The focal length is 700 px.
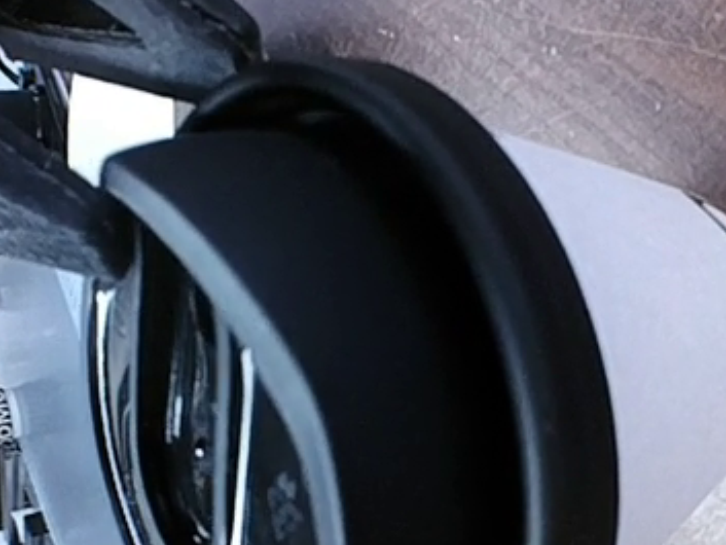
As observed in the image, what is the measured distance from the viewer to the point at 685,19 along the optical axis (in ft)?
0.47

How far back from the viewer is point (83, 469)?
55.3 centimetres

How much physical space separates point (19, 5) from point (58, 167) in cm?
5.6

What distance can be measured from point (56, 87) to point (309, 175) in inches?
20.80

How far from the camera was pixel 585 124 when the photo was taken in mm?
167

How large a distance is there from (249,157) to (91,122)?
25.2cm

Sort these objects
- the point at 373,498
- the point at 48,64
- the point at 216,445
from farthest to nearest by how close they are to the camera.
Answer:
1. the point at 48,64
2. the point at 216,445
3. the point at 373,498

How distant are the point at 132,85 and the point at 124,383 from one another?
0.04m

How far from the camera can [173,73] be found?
0.09 metres

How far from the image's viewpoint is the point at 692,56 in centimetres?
14.2

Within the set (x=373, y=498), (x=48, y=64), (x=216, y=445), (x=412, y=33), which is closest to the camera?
(x=373, y=498)

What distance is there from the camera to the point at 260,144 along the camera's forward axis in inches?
2.65

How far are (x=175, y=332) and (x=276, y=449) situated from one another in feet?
0.08

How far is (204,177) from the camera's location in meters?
0.06

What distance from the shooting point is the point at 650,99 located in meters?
0.15

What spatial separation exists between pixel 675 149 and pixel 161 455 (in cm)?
12.8

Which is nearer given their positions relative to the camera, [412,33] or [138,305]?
[138,305]

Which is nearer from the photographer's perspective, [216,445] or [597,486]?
[597,486]

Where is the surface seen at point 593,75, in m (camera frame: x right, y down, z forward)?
(0.057, -0.050, 0.164)

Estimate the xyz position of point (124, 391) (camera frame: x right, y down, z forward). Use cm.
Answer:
(-3.1, 1.5, 8.5)

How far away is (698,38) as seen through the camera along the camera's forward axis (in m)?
0.14

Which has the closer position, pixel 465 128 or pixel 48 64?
pixel 465 128

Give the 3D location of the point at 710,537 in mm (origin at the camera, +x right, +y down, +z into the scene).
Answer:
(84, 63, 146)
